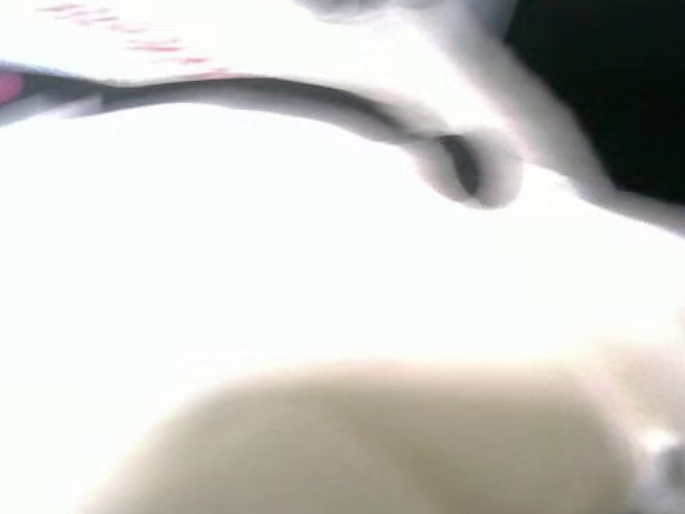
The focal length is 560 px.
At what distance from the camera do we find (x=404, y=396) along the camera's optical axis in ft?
0.400

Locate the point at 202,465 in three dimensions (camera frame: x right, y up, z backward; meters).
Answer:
(-0.028, -0.041, -0.113)

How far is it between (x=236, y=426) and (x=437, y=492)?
0.142 ft

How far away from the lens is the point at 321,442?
11.4cm

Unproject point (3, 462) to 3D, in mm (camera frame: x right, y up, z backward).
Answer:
(-71, -43, -120)

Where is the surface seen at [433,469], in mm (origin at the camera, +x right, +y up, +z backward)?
(19, -44, -117)

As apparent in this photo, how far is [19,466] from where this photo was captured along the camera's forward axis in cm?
11.9

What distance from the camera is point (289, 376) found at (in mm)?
126

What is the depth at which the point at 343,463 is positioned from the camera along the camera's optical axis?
0.112 meters

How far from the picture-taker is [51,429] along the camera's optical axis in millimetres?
124

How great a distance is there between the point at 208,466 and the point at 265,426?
0.043 feet

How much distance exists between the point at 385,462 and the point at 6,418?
0.086 meters

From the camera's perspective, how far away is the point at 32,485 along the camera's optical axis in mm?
115

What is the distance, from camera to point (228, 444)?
4.55 inches

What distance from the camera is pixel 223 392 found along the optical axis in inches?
4.87
